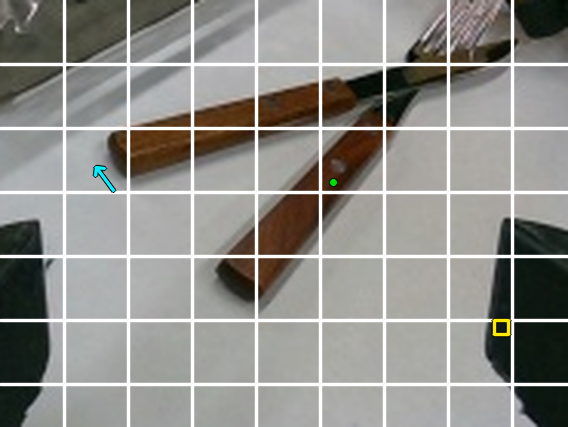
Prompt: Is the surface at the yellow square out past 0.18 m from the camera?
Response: No.

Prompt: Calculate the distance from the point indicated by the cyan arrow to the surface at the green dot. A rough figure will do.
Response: The distance is about 0.08 m.

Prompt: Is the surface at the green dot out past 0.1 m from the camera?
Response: Yes.

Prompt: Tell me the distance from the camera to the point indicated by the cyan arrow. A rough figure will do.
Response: The camera is 0.22 m from the point indicated by the cyan arrow.

